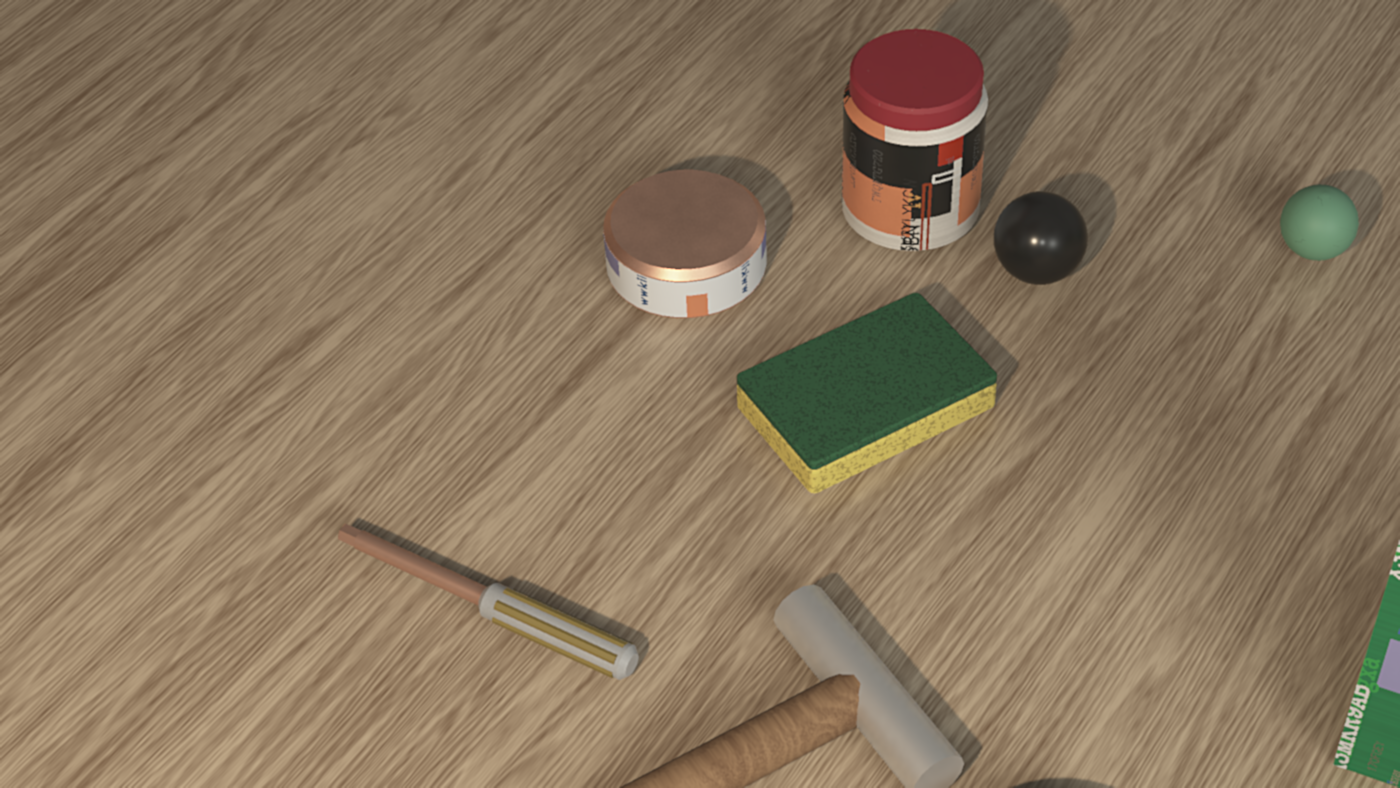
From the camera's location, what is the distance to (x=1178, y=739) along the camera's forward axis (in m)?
1.013

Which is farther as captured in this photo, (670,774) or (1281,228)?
(1281,228)

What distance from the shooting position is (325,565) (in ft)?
3.597

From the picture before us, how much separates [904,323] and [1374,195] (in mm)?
286

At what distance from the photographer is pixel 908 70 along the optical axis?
1.178 m

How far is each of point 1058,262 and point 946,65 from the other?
0.116 metres

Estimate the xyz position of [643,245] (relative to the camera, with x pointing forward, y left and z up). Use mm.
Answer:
(1189, 29, 77)

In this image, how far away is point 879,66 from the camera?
118.1cm

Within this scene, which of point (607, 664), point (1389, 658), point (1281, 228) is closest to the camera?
point (1389, 658)

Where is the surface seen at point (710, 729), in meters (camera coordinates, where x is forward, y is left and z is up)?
(1.025, -0.005, -0.149)

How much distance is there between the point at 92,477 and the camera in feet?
3.738

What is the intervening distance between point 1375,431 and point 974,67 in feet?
0.887

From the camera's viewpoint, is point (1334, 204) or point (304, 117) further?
point (304, 117)

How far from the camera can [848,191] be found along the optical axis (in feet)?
4.011

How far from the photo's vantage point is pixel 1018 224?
46.44 inches

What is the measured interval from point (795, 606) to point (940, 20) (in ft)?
1.525

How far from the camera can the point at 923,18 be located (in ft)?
4.482

